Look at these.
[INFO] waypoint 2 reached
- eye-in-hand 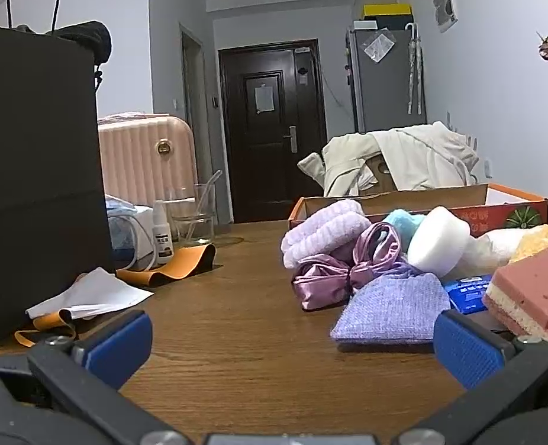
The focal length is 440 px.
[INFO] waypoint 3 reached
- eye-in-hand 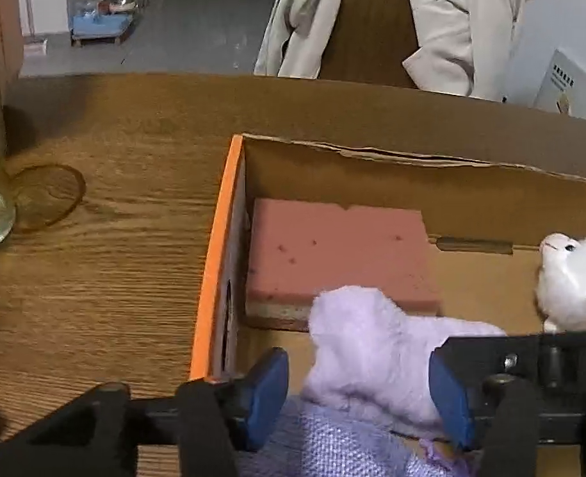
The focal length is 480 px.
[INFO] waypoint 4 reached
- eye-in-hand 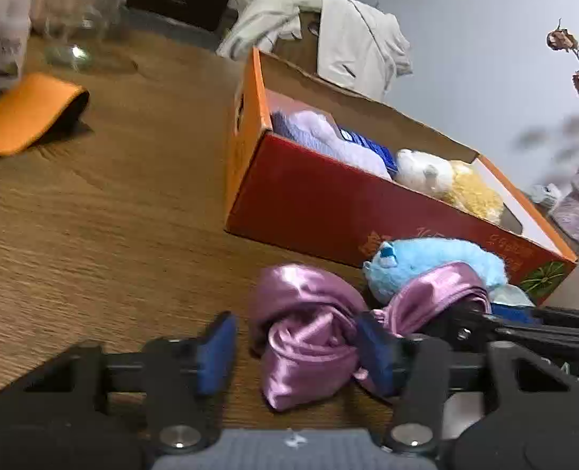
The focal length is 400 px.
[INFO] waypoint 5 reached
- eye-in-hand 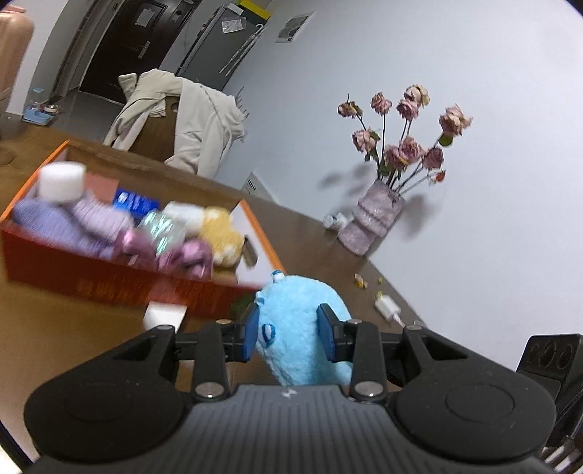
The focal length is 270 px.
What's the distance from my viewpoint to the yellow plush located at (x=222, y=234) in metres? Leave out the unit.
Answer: 0.38
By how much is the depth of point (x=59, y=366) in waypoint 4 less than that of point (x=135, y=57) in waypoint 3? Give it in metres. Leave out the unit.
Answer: 2.11
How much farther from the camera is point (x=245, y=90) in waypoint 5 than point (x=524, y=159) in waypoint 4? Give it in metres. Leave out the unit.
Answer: 1.07
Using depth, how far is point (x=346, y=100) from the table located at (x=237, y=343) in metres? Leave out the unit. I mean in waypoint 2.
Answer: 4.80
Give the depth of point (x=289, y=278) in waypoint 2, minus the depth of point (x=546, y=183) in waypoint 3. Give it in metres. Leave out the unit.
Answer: 0.26
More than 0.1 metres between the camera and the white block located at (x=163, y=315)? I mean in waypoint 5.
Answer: Yes.
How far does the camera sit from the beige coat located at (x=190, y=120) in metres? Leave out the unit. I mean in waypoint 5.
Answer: 0.98
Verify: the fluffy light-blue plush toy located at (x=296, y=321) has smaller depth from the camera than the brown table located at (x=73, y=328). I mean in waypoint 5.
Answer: Yes.
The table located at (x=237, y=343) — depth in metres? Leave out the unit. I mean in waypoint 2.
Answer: 0.36
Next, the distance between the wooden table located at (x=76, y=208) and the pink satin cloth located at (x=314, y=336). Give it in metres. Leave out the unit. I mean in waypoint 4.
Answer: 0.14
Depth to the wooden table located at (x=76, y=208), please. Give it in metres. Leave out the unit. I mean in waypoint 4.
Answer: 0.20
